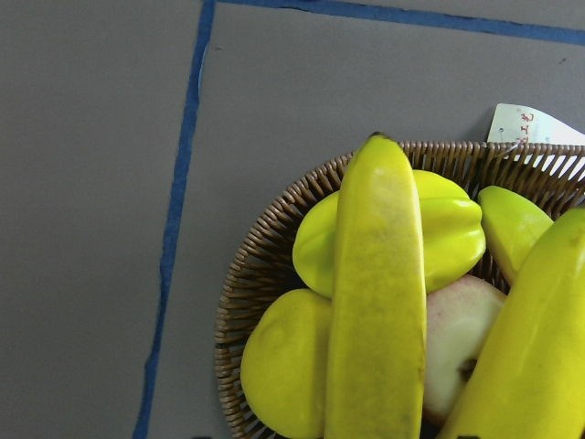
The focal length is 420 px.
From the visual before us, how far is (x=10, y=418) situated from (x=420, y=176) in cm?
31.1

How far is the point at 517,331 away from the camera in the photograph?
171 mm

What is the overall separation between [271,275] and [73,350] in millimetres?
150

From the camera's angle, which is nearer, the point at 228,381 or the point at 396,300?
the point at 396,300

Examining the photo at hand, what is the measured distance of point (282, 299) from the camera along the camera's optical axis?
0.757ft

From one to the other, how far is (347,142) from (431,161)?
63 millimetres

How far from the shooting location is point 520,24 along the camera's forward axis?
28.3 centimetres

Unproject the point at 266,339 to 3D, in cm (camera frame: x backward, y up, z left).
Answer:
(-21.8, -6.3, 1.4)

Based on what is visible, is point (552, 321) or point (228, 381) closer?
point (552, 321)

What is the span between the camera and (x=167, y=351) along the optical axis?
0.28 metres

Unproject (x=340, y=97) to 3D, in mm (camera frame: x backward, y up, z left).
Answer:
(-286, 82, -32)

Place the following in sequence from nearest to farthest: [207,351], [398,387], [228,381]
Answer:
[398,387] < [228,381] < [207,351]

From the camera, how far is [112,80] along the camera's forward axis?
0.958ft

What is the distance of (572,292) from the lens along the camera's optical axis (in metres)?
0.17

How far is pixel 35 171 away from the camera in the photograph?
0.957 ft

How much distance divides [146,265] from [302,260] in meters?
0.12

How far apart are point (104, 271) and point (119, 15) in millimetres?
178

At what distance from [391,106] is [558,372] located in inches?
7.33

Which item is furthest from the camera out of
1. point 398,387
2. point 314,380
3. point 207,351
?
point 207,351

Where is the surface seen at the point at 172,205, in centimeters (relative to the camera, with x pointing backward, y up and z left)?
(-28.7, 0.9, 8.2)

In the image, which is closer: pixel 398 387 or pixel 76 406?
pixel 398 387

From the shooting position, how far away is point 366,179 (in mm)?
177

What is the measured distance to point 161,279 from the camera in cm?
28.5
